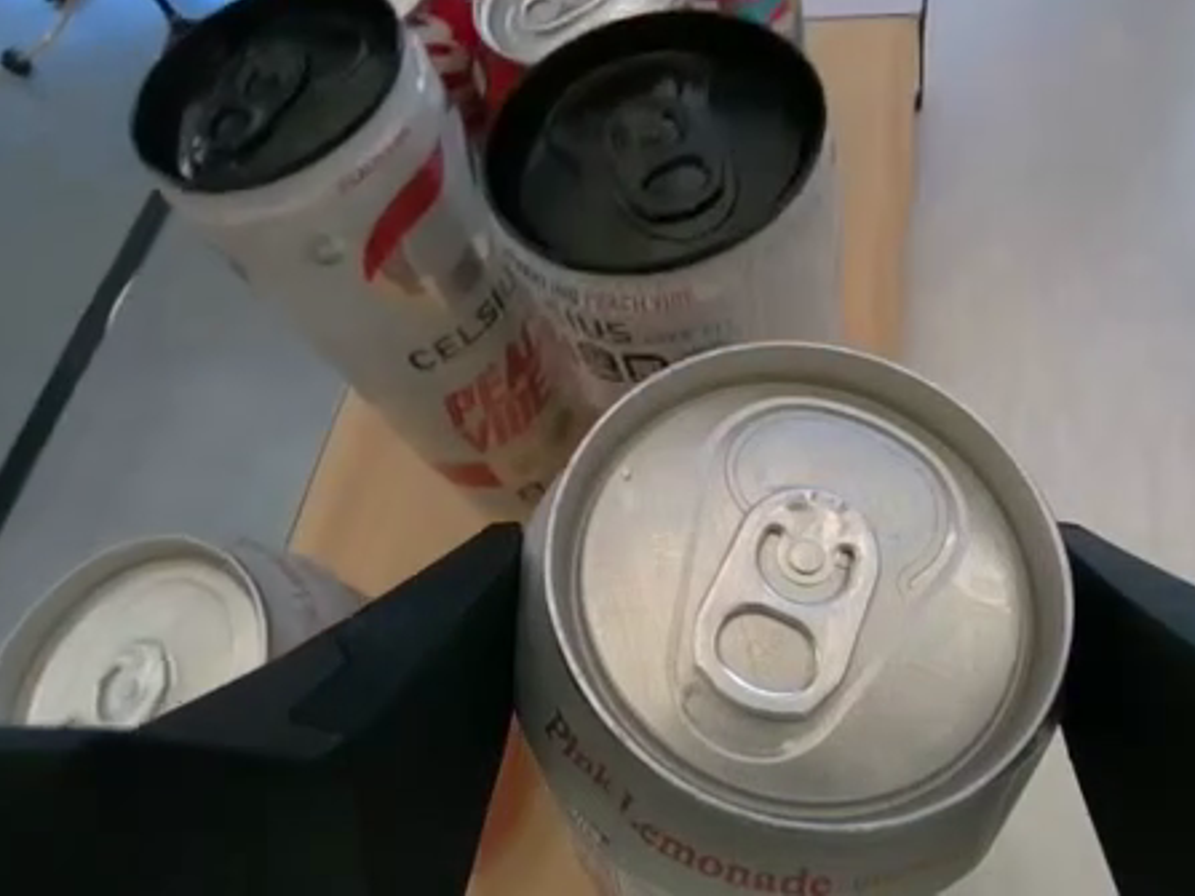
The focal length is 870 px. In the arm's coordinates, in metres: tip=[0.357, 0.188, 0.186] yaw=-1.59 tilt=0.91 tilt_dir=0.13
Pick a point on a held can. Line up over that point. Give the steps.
Held can: at (792, 576)
Going straight down, the gripper lands at: (739, 575)
Gap right in the image ~ 0.007 m
Gap up in the image ~ -0.007 m
Image right, in the arm's axes = (cos(yaw), sin(yaw)) = (cos(-1.59), sin(-1.59)) = (-0.019, -1.000)
Image up, in the arm's axes = (-sin(yaw), cos(yaw)) = (1.000, -0.019)
Move = gap right * image right + gap up * image up = 0.007 * (-0.019, -1.000) + (-0.007) * (1.000, -0.019) = (-0.007, -0.007) m
Target = tip + move = (0.357, 0.188) + (-0.007, -0.007) = (0.350, 0.181) m
Distance to move = sqrt((-0.007)**2 + (-0.007)**2) = 0.010 m
Lined up to begin with (within 0.02 m)? 0.010 < 0.02, so yes
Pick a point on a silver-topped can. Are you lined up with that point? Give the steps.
Silver-topped can: at (135, 669)
Going straight down, the gripper lands at: (739, 575)
Gap right in the image ~ -0.105 m
Gap up in the image ~ 0.000 m
Image right, in the arm's axes = (cos(yaw), sin(yaw)) = (cos(-1.59), sin(-1.59)) = (-0.019, -1.000)
Image up, in the arm's axes = (-sin(yaw), cos(yaw)) = (1.000, -0.019)
Move = gap right * image right + gap up * image up = -0.105 * (-0.019, -1.000) + 0.000 * (1.000, -0.019) = (0.002, 0.105) m
Target = tip + move = (0.357, 0.188) + (0.002, 0.105) = (0.359, 0.293) m
Distance to move = sqrt(0.002**2 + 0.105**2) = 0.105 m
Lined up (within 0.02 m)? 0.105 >= 0.02, so no
